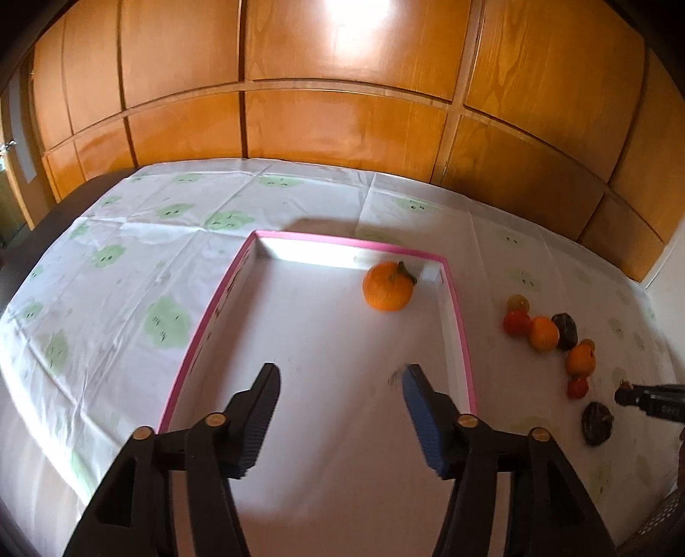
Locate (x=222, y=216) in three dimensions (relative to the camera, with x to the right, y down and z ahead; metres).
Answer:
(-0.152, -0.106, 0.303)

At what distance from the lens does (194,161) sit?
1.449 ft

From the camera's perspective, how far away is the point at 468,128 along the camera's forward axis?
0.342 m

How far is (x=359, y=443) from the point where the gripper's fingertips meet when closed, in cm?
6.4

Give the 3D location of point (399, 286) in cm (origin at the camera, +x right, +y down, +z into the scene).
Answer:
(4.8, -1.0, 20.9)

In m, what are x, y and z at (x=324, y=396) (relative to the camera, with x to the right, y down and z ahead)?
(-0.011, 0.067, 0.172)

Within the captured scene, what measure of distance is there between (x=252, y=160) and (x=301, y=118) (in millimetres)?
121

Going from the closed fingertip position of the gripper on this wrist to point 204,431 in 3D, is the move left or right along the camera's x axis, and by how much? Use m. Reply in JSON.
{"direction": "left", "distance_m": 0.041}

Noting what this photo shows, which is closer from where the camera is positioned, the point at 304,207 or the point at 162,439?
the point at 162,439

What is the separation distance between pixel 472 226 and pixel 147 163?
767 millimetres

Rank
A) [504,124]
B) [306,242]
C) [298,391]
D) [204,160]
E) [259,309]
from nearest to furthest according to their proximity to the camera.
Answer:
1. [298,391]
2. [259,309]
3. [306,242]
4. [504,124]
5. [204,160]

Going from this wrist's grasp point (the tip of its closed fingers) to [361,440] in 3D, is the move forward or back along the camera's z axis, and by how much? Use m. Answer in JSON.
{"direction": "forward", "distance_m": 0.024}

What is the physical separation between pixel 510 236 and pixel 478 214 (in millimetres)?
66

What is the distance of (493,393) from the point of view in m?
0.185

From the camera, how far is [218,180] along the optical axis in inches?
14.70

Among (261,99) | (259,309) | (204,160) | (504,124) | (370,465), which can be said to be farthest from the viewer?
(204,160)

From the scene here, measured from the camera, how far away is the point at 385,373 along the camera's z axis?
187mm

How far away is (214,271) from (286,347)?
119 millimetres

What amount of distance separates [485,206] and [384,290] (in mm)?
345

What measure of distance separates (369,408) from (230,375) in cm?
10.1

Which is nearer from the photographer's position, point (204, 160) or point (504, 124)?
point (504, 124)

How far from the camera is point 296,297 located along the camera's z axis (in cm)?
22.6

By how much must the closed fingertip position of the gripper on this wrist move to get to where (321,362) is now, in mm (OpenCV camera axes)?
(-14, 12, 58)

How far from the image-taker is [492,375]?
0.196m

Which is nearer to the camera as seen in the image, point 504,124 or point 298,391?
point 298,391

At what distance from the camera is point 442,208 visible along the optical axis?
369 mm

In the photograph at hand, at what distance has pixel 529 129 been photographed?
0.978ft
